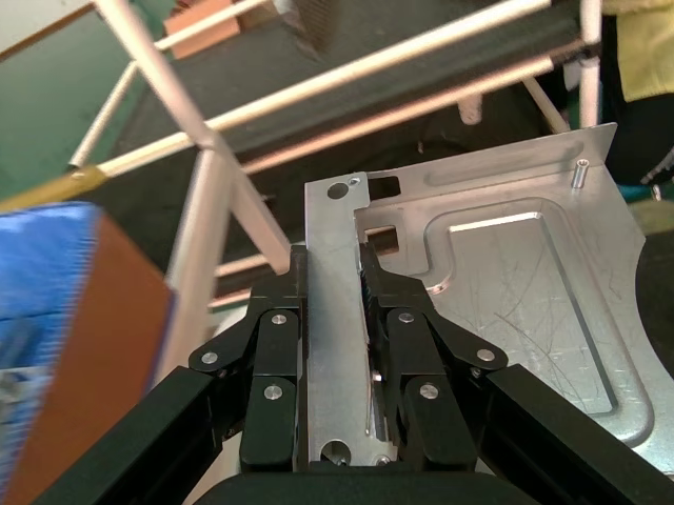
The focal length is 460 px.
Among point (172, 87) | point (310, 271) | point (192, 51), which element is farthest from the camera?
point (192, 51)

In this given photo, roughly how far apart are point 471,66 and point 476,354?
84.7 cm

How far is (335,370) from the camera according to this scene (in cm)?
13.1

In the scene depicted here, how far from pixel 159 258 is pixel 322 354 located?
298 mm

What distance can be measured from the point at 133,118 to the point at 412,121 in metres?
0.840

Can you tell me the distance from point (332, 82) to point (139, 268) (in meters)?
0.737

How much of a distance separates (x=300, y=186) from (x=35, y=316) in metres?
1.085

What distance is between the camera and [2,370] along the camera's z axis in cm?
28.0

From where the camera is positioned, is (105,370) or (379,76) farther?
(379,76)

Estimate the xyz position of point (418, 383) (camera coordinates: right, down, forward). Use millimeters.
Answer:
(17, 27, 96)

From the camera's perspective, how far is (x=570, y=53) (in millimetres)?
812

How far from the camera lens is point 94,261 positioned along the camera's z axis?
0.245 metres

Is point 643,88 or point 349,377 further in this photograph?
point 643,88

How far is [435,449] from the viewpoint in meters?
0.080

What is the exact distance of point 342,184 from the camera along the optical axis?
193mm

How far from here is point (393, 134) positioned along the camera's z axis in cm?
138.8

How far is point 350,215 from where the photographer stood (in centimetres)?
17.8

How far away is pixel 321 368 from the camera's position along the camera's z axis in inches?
5.21

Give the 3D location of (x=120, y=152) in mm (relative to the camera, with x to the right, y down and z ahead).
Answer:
(-593, -276, 1217)

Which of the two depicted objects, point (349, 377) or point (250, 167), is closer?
point (349, 377)

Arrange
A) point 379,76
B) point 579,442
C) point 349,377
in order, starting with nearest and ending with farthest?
point 579,442 < point 349,377 < point 379,76

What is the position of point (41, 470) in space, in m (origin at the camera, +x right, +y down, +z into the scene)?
(-0.120, 0.089, 0.176)

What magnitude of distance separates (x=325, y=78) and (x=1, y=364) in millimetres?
794
